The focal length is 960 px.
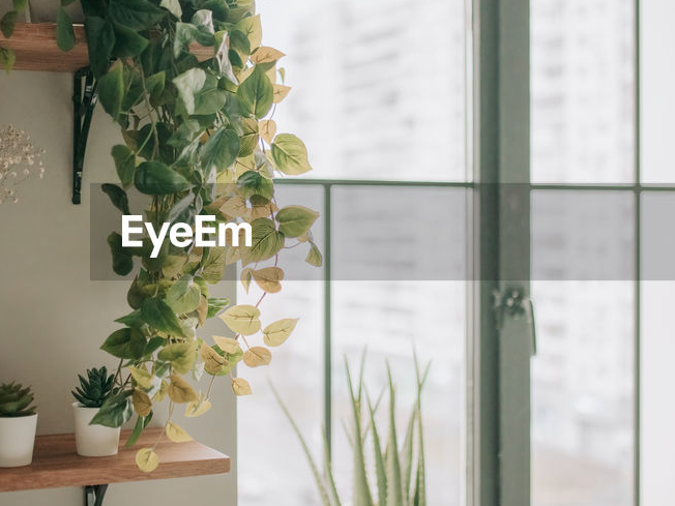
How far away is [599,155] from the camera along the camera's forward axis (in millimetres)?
2191

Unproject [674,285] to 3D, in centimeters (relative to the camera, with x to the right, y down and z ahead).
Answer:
(79, 7, 230)

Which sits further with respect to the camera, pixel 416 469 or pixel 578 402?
pixel 578 402

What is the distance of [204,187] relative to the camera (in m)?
1.27

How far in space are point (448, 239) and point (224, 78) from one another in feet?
2.81

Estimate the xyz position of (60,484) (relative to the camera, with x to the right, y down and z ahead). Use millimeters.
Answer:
(-357, 299, 1223)

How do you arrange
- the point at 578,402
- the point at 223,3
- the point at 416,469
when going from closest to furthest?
the point at 223,3 < the point at 416,469 < the point at 578,402

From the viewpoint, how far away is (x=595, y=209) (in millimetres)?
2181

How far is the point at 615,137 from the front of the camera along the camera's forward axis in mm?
2212

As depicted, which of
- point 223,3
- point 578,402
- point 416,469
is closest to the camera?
point 223,3

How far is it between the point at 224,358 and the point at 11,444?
0.99 ft

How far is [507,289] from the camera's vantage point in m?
2.05

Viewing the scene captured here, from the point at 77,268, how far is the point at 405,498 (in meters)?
0.71

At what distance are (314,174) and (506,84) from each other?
47 cm

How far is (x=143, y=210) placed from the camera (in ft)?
4.87

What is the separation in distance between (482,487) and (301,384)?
1.55 ft

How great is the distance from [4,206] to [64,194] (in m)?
0.09

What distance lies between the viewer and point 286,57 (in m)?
1.85

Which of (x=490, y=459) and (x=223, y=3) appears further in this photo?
(x=490, y=459)

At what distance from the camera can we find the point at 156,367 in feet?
4.16

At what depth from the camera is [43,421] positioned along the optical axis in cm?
146

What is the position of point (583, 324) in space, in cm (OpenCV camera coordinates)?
(55, 16, 219)
